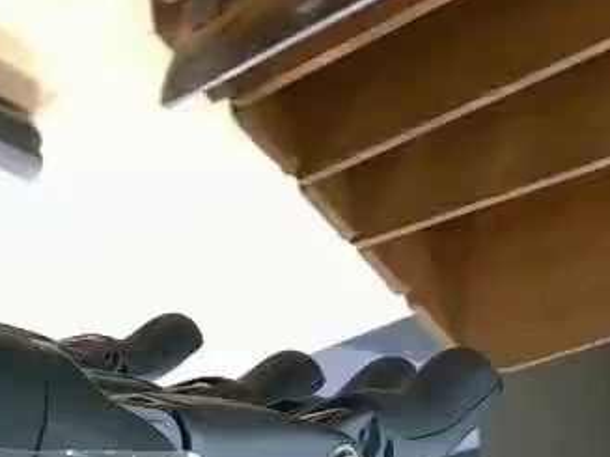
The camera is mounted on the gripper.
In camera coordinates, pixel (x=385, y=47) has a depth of 182 mm.
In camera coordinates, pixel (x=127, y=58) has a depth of 295 mm.
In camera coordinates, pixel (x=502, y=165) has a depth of 186 mm.
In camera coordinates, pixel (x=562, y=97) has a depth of 184 mm.
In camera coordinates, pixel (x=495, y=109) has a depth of 191 mm.
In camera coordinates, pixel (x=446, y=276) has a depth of 236 mm.
